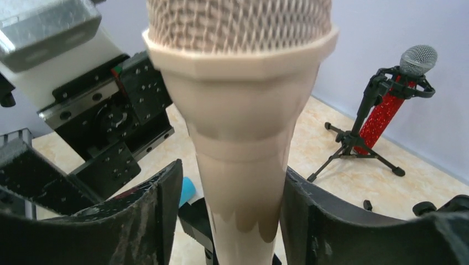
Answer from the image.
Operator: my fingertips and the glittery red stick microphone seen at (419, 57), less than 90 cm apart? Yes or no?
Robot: Yes
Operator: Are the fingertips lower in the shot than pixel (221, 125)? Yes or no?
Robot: Yes
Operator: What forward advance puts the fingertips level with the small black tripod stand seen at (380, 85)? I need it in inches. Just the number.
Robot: 9.0
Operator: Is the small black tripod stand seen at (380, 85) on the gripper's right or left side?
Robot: right
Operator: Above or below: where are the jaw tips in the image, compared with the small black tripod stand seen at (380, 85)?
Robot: Below
